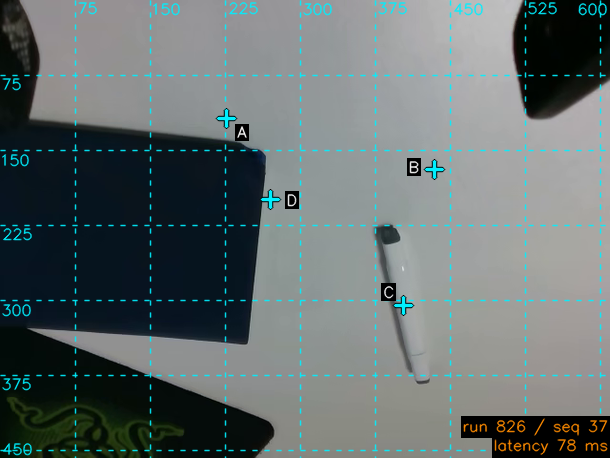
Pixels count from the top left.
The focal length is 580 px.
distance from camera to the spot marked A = 36.0 cm
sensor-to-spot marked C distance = 42.9 cm
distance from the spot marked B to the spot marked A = 14.0 cm
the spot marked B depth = 38.4 cm
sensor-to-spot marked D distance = 39.1 cm
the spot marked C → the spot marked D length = 12.9 cm
